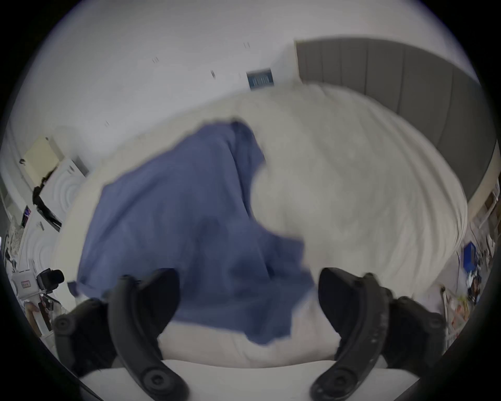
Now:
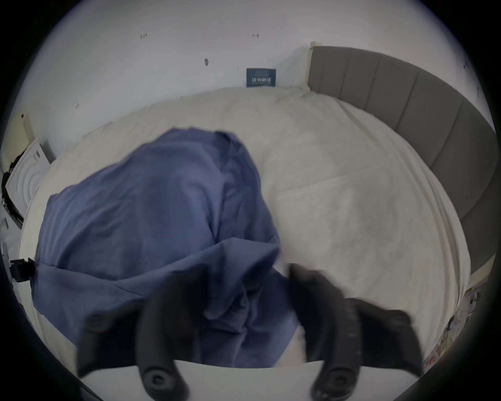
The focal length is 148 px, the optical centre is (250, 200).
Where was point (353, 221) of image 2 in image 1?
[309, 147]
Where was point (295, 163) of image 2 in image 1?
[275, 128]
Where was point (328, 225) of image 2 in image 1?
[291, 150]
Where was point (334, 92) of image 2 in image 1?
[318, 79]
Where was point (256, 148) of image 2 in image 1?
[253, 126]
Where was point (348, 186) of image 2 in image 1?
[308, 133]
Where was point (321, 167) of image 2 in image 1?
[291, 127]
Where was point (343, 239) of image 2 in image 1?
[301, 155]
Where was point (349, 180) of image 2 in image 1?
[310, 130]
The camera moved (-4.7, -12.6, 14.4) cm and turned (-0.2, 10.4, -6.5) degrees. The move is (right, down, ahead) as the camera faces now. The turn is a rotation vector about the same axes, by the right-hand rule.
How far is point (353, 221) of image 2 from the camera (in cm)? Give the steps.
Match in image 1: (309, 147)
Lens distortion: too large to triangulate
Estimated depth ≈ 15.5 cm
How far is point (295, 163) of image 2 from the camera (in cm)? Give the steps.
Match in image 1: (275, 128)
Lens distortion: too large to triangulate
Estimated depth ≈ 21.2 cm
